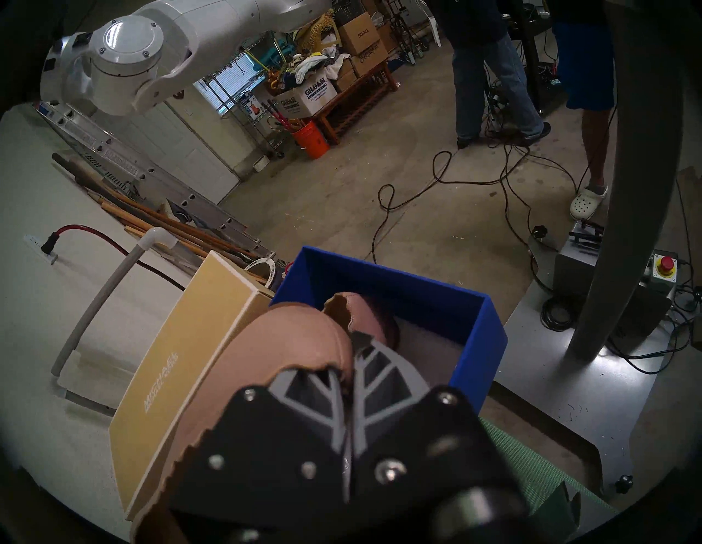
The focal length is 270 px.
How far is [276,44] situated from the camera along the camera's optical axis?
2.847 meters

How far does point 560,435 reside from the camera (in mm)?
696

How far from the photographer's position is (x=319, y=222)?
2.135 meters

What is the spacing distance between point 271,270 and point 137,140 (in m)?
3.091

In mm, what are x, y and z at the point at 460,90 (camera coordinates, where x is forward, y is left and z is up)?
(1499, -685, 1109)

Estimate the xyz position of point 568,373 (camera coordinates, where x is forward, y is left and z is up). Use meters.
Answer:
(0.745, -0.699, -0.331)

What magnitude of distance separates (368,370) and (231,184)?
428.7 centimetres

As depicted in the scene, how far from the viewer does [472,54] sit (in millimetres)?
1261

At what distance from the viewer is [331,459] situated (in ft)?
0.193

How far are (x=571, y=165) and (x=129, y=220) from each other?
91.73 inches

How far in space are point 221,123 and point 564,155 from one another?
384.5cm

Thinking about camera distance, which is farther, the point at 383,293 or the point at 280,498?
the point at 383,293

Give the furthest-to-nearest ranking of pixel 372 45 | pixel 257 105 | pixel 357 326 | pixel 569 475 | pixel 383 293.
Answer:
pixel 257 105
pixel 372 45
pixel 569 475
pixel 383 293
pixel 357 326

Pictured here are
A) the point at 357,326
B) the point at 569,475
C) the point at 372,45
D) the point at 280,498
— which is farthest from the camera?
the point at 372,45

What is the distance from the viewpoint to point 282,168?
3.290 m

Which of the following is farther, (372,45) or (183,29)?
(372,45)

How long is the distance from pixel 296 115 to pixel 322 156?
20.63 inches

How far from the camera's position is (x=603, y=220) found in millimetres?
996

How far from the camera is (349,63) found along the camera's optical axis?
8.483 feet

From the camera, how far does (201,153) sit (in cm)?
339.8

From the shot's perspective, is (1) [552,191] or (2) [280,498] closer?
(2) [280,498]

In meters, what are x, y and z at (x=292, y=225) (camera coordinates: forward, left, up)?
(2.343, 0.506, 0.396)

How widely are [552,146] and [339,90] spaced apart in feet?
7.182
